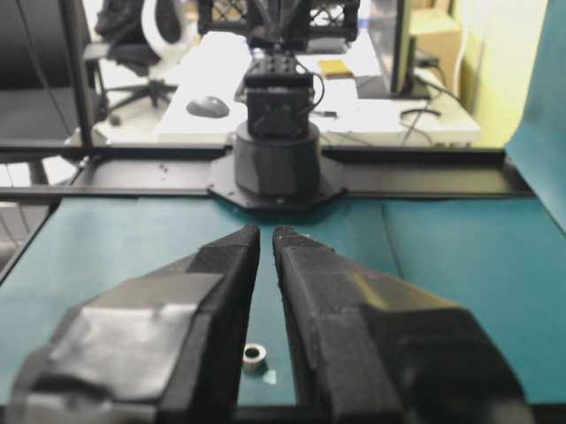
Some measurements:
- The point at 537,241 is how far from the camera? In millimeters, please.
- 599 millimeters.
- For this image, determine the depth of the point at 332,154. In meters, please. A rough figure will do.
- 0.76 meters.
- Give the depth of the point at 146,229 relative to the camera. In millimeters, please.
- 621 millimeters.
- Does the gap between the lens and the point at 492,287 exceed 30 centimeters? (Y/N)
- Y.
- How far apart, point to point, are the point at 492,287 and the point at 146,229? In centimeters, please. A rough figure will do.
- 36 centimeters.
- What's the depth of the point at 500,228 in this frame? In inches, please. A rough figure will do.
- 24 inches.
